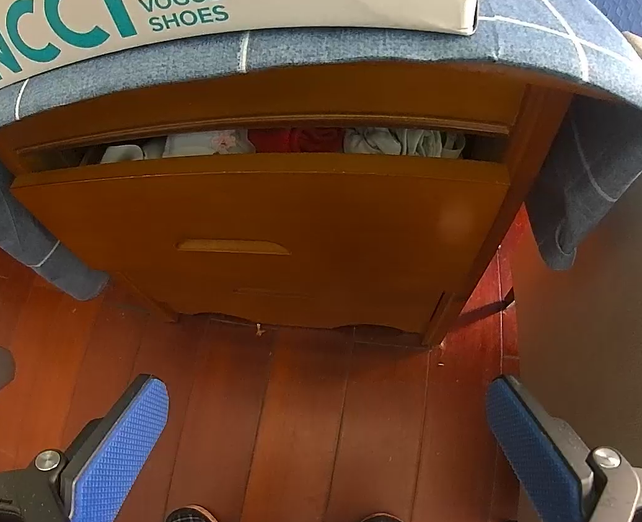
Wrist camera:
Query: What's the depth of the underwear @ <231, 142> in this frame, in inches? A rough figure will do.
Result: 10
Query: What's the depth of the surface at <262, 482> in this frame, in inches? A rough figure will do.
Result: 18
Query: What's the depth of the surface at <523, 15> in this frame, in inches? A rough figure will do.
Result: 4
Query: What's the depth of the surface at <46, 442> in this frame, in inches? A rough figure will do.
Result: 20
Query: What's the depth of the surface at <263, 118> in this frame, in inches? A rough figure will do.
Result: 8
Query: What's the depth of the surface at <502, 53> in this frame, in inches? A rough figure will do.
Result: 4
